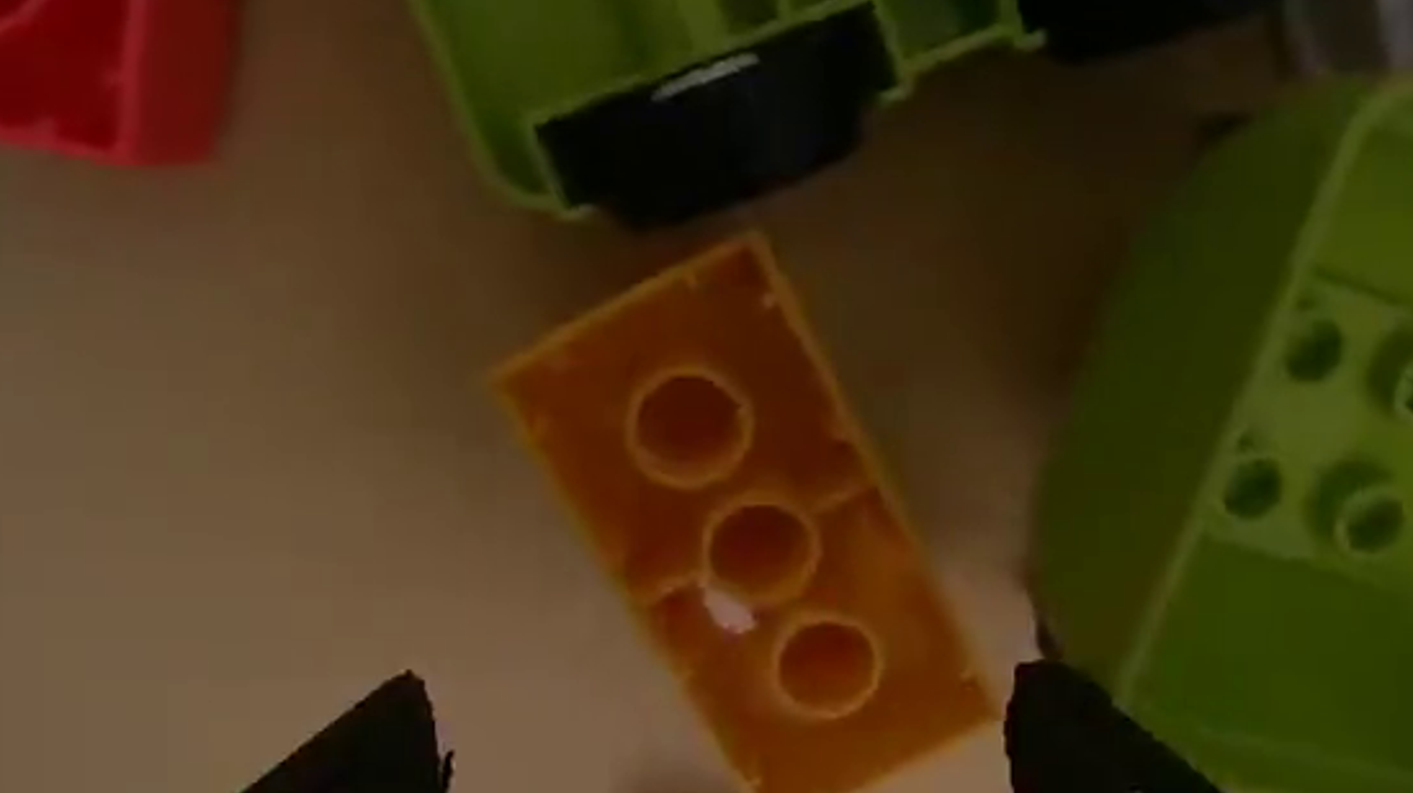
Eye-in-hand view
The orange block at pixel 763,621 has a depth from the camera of 12 cm.
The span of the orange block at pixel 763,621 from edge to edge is 3 cm.
